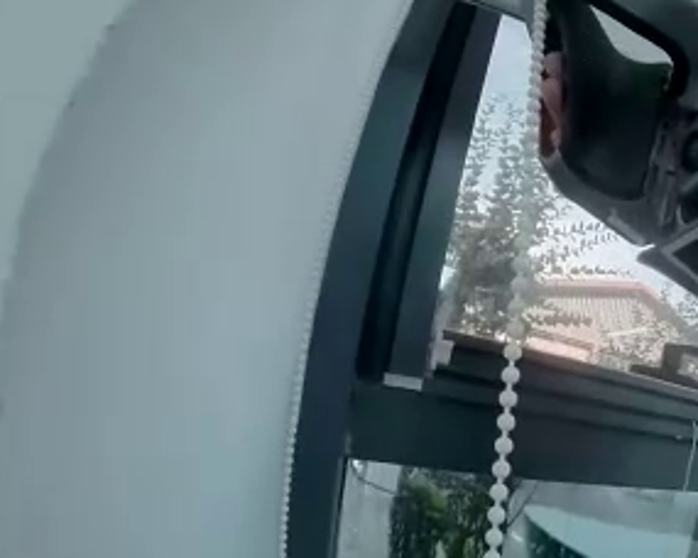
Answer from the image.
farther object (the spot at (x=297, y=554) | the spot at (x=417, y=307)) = the spot at (x=417, y=307)
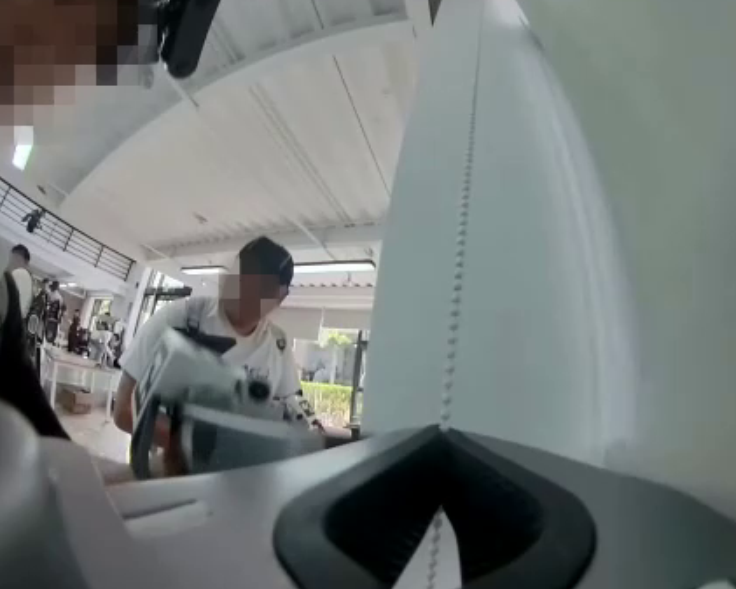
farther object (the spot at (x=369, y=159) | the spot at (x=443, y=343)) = the spot at (x=369, y=159)
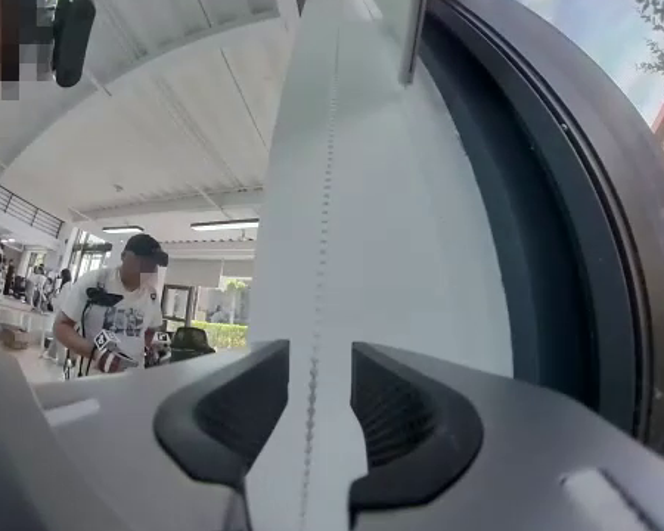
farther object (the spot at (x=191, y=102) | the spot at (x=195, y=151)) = the spot at (x=195, y=151)
